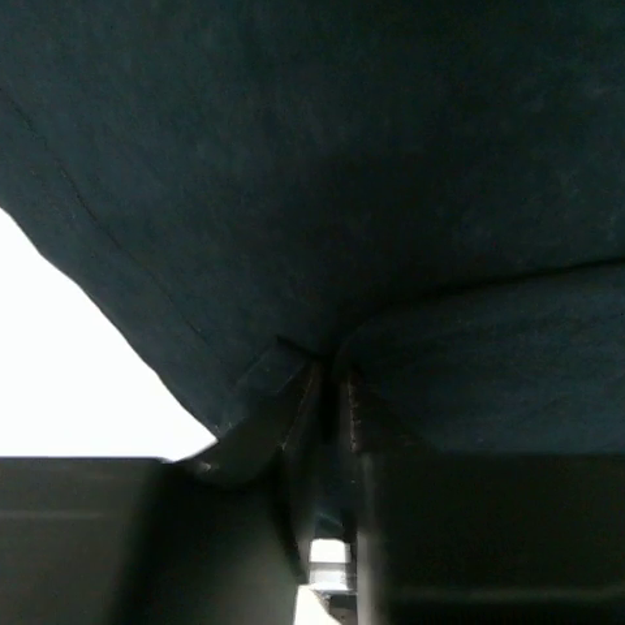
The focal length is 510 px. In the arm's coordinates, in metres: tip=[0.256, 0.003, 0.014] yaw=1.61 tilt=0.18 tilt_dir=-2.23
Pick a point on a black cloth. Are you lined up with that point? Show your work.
Black cloth: at (249, 172)
Going straight down, the gripper lands at: (332, 374)
Offset right in the picture ≈ -0.018 m
Offset up in the picture ≈ 0.061 m
Picture right, in the arm's axes = (cos(yaw), sin(yaw)) = (cos(1.61), sin(1.61)) = (-0.039, 0.999)
Picture up, in the arm's axes = (-sin(yaw), cos(yaw)) = (-0.999, -0.039)
Move = offset right × picture right + offset up × picture up = -0.018 × (-0.039, 0.999) + 0.061 × (-0.999, -0.039) = (-0.060, -0.020) m
New position = tip + move = (0.256, 0.003) + (-0.060, -0.020) = (0.196, -0.017) m
Length of the move = √((-0.060)² + (-0.020)²) = 0.063 m
Lined up (within 0.02 m)? 0.063 ≥ 0.02, so no
